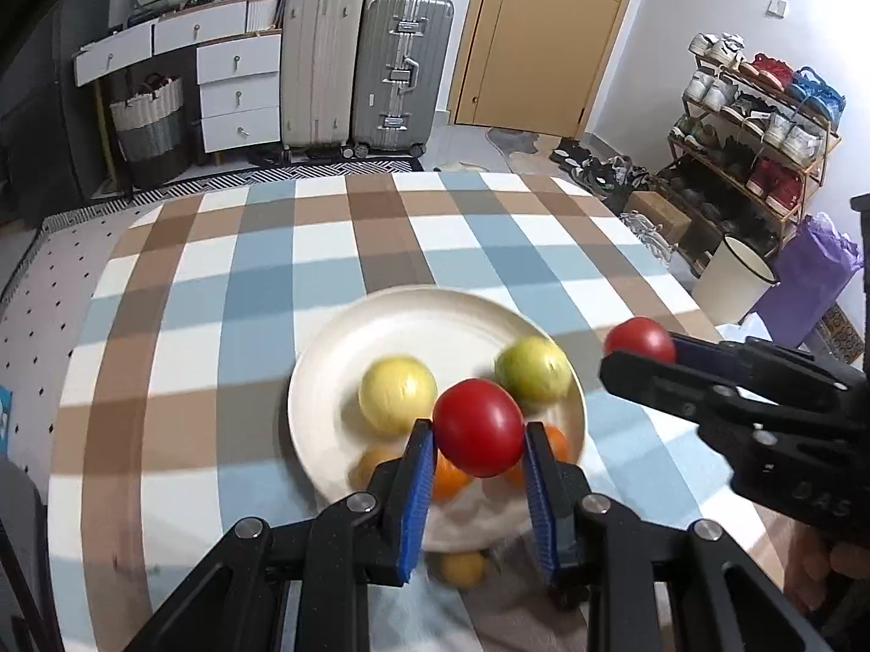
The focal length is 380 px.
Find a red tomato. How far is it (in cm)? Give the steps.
Position in the image: (477, 424)
Edges: (445, 390), (512, 464)
Apparent span = √((512 − 445)² + (464 − 390)²) = 100 px
Actual span ≈ 3.2 cm
Depth = focal length × actual span / apparent span = 380 × 3.2 / 100 = 12.2 cm
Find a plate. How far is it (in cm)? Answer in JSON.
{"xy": [457, 333], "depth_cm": 30.0}
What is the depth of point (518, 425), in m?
0.118
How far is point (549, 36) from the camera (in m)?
1.868
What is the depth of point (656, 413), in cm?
29.8
